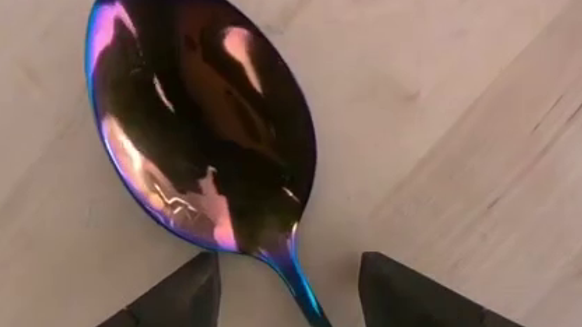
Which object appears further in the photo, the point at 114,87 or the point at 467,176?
the point at 467,176

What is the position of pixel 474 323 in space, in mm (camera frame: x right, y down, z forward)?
(28, 25, 71)

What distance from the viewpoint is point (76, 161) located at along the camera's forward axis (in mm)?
90

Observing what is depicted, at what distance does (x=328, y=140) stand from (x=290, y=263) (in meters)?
0.027

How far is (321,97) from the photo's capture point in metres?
0.098

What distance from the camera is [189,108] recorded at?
3.33 inches

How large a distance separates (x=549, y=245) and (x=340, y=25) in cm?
6.8

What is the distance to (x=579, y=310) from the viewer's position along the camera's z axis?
4.21 inches

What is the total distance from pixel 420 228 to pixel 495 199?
0.018 meters

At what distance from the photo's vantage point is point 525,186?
104 millimetres

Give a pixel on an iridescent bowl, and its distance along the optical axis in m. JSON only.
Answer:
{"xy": [199, 105], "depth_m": 0.085}

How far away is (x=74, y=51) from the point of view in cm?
9.0

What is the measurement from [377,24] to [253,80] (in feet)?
0.102

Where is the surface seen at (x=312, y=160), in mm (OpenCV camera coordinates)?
(4, -1, 90)

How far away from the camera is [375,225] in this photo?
0.327 feet

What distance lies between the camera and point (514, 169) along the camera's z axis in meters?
0.104
